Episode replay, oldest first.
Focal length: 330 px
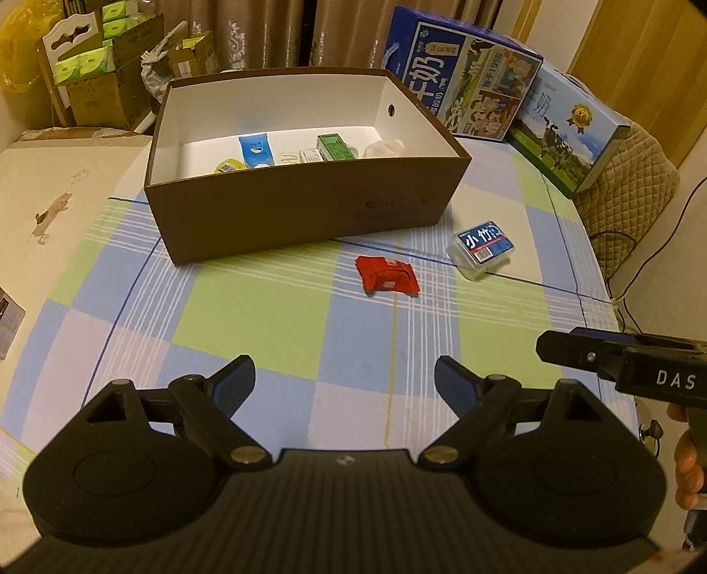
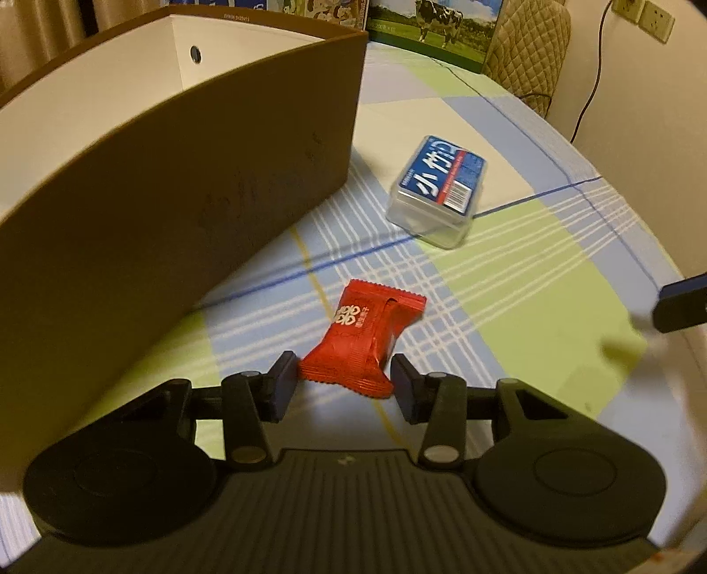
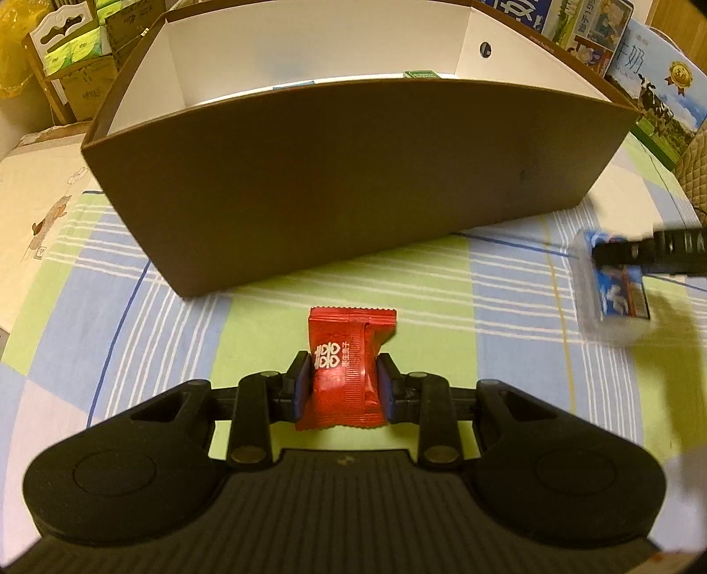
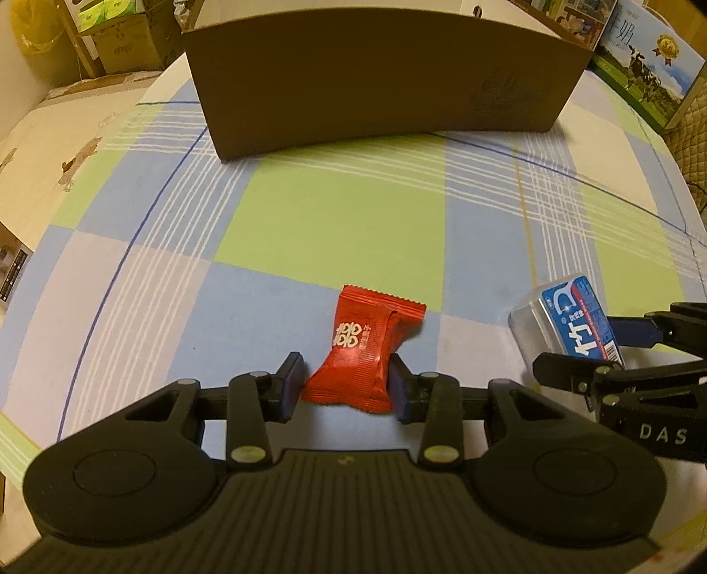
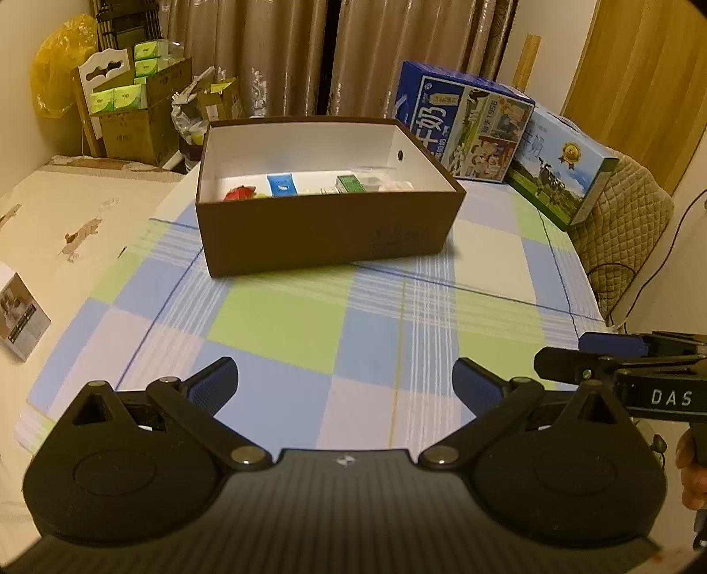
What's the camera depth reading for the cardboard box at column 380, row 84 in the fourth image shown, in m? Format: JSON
{"result_m": 0.212}
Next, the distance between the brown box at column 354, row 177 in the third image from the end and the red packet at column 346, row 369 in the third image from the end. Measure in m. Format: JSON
{"result_m": 0.088}
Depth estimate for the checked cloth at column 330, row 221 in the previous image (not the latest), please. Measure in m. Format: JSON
{"result_m": 0.224}
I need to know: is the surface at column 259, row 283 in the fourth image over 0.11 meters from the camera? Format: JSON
{"result": true}
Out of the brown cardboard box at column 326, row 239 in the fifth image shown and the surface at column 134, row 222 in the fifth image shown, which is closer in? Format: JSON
{"result": "brown cardboard box at column 326, row 239 in the fifth image shown"}
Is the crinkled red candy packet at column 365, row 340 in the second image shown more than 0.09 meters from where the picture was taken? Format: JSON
{"result": true}
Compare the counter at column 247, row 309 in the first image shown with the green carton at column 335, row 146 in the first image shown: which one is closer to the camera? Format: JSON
{"result": "counter"}
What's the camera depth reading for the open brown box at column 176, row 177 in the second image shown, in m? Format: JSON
{"result_m": 0.113}
